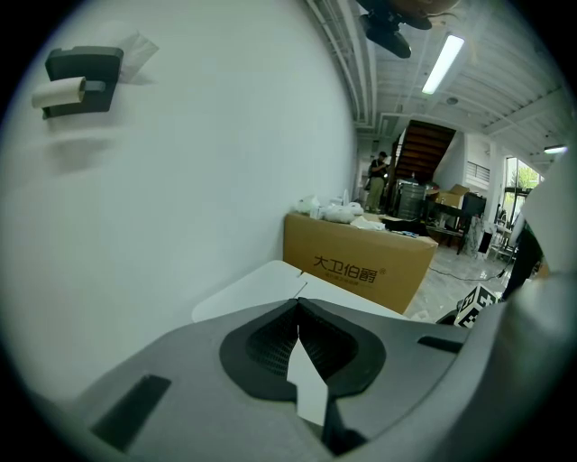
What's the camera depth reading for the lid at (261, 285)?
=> About 43.9 cm
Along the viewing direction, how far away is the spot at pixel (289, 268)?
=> About 54.6 cm
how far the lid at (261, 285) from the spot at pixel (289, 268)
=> About 14.5 cm
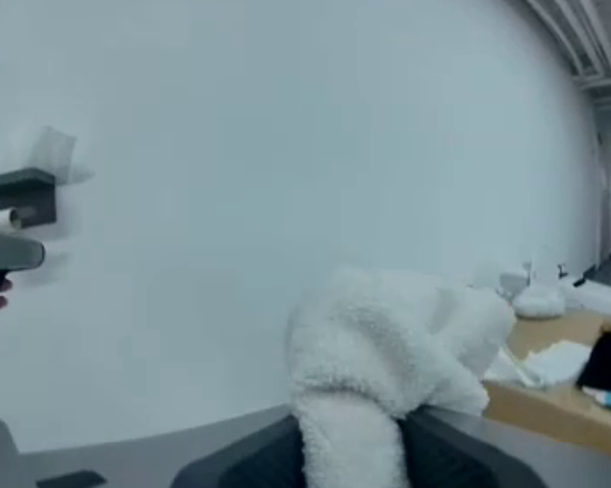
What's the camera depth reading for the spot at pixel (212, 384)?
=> About 61.4 cm
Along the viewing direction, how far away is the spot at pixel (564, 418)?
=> About 22.3 cm
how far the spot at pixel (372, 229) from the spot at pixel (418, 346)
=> About 72.1 cm
